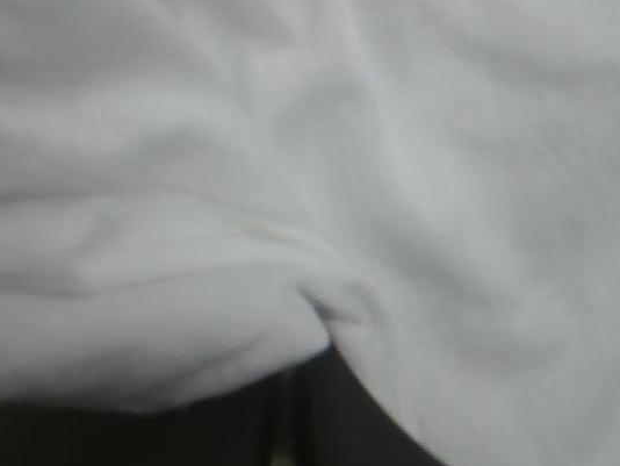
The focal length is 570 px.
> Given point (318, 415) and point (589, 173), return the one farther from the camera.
point (589, 173)
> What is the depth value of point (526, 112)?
around 12.6 cm
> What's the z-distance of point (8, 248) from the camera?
around 9.9 cm
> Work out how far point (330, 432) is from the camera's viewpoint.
around 7.8 cm
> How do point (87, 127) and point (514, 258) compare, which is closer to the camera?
point (87, 127)
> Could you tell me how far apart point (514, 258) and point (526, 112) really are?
around 3.3 cm
